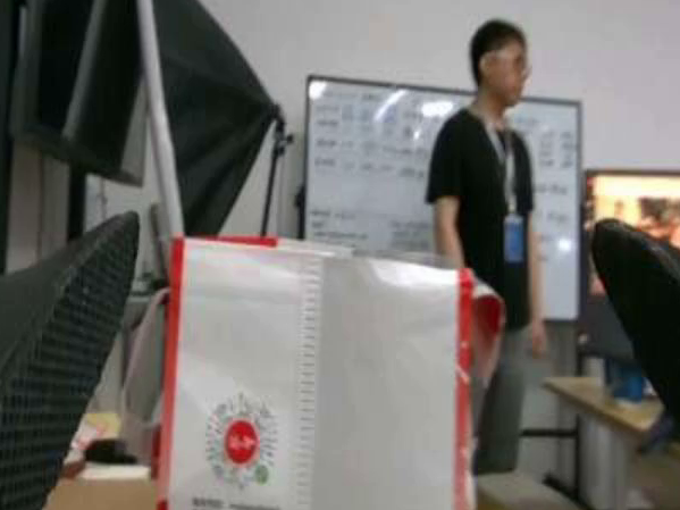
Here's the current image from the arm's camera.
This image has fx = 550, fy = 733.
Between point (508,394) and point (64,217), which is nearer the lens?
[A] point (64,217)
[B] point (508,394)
[A] point (64,217)

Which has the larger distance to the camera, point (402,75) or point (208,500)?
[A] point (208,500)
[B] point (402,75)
[B] point (402,75)

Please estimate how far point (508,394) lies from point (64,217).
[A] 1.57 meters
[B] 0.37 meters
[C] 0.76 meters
[A] 1.57 meters

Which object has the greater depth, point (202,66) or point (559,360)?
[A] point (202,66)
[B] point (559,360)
[B] point (559,360)

